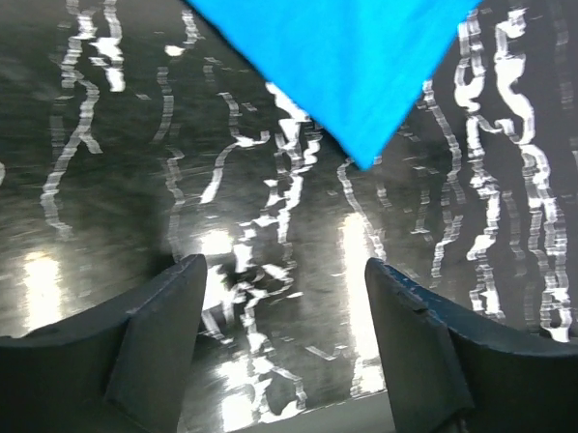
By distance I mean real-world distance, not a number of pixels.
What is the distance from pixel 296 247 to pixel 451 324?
12.7 cm

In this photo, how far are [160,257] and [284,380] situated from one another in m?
0.091

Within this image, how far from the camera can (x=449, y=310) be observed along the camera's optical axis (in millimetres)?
92

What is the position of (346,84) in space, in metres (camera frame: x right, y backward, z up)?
(0.033, -0.219, 0.077)

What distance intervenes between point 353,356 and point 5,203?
0.188 meters

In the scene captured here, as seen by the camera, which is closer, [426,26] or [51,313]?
[51,313]

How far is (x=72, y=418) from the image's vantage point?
6.3cm

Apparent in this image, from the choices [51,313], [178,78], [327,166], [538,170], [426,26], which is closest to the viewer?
[51,313]

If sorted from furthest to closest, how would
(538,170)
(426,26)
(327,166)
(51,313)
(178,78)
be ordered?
(538,170) → (426,26) → (327,166) → (178,78) → (51,313)

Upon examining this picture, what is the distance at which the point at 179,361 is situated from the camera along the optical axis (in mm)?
115

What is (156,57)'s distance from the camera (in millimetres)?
189

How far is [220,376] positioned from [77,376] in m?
0.137

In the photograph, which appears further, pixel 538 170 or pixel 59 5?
pixel 538 170

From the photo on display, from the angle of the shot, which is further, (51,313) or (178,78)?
(178,78)

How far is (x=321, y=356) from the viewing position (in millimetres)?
205

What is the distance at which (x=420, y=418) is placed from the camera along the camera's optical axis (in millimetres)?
87

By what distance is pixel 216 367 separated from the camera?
187 mm

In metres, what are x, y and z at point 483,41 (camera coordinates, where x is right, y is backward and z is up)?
(0.135, -0.260, 0.122)

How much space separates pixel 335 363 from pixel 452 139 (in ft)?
0.522

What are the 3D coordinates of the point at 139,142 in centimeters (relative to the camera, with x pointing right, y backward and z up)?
(-7.3, -18.4, 3.6)

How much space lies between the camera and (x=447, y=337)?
7.5 centimetres

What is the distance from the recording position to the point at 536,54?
275 millimetres

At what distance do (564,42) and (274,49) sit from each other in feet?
0.775
